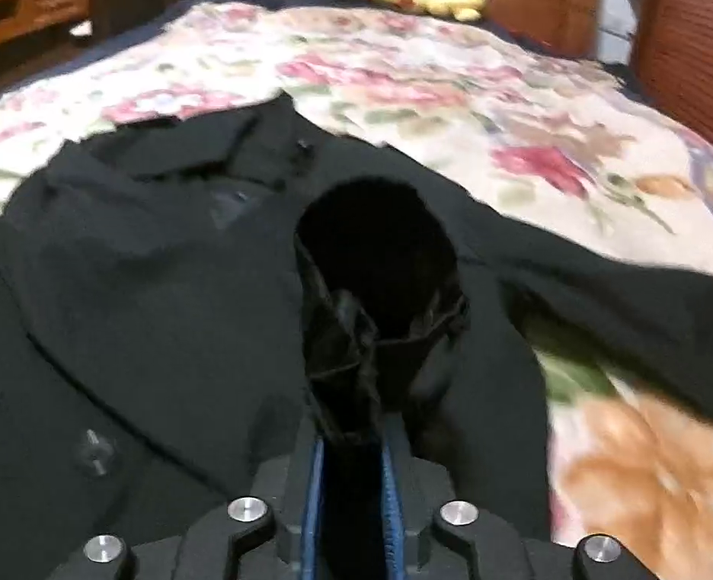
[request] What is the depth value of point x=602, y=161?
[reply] From the viewpoint of this photo, point x=602, y=161 is 22.6 in away.
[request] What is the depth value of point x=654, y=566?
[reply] From the viewpoint of this photo, point x=654, y=566 is 6.5 in away.
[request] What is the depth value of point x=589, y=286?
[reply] From the viewpoint of this photo, point x=589, y=286 is 11.3 in away.
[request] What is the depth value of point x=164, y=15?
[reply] From the viewpoint of this photo, point x=164, y=15 is 48.1 in away.
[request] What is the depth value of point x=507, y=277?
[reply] From the viewpoint of this photo, point x=507, y=277 is 11.5 in away.
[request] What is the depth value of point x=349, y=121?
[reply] From the viewpoint of this photo, point x=349, y=121 is 22.5 in away.
